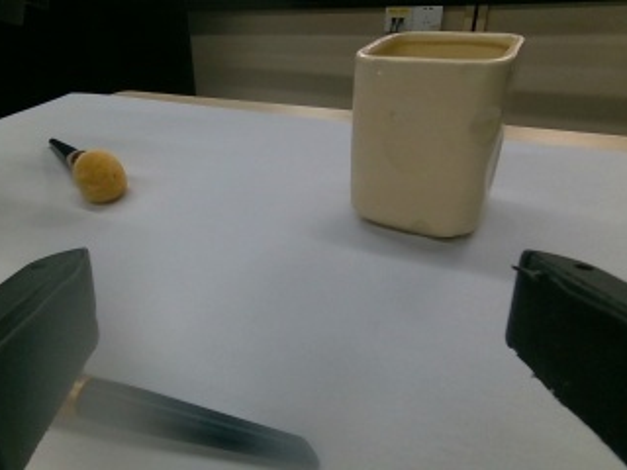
Input: More than 100 millimetres wide: is that true of the cup?
Output: no
Input: Along its longest axis, how long is the cup?
Output: 133 millimetres
Input: Guess how far the cup is from the lens.
Output: 216 millimetres
Input: So how far away from us is the tapered dark handle at (114, 404) in this picture?
Output: 176 millimetres
